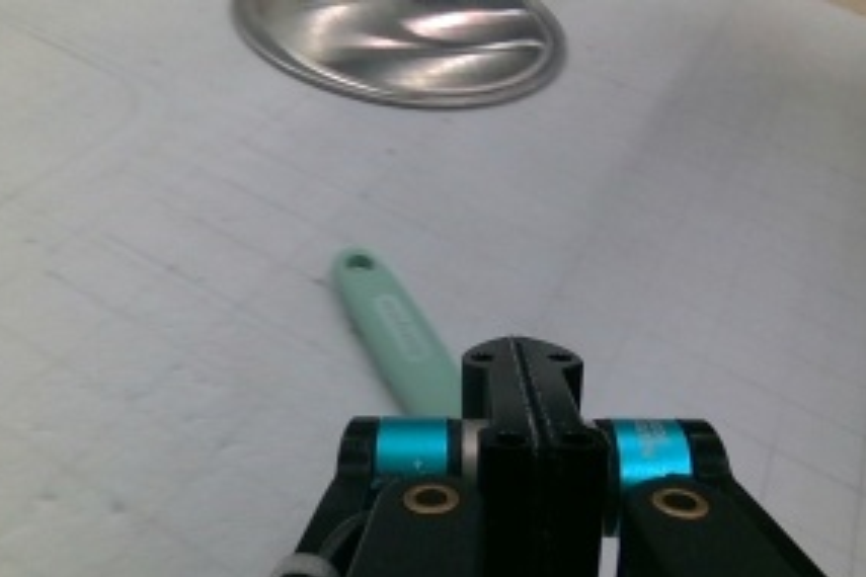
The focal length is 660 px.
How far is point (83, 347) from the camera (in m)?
0.166
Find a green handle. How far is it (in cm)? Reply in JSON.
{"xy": [405, 347], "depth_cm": 17.3}
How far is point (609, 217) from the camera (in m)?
0.231
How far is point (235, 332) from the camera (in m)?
0.176
